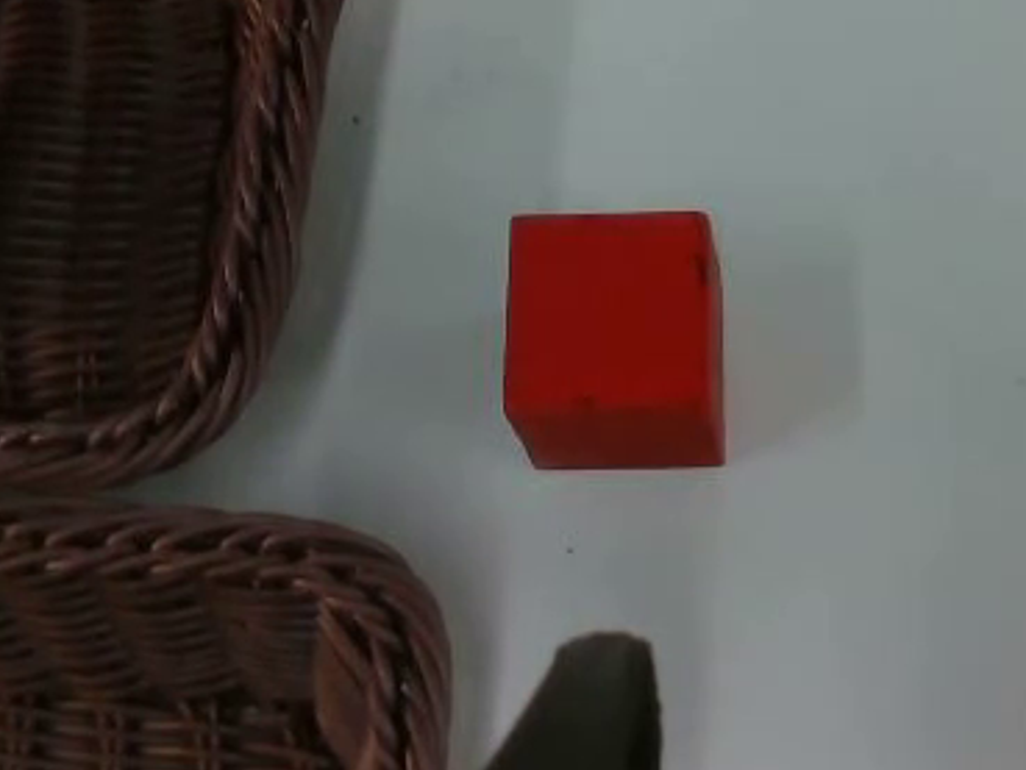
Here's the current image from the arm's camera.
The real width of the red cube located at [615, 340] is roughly 5.0 centimeters.
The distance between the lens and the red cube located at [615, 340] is 39.0 centimeters.
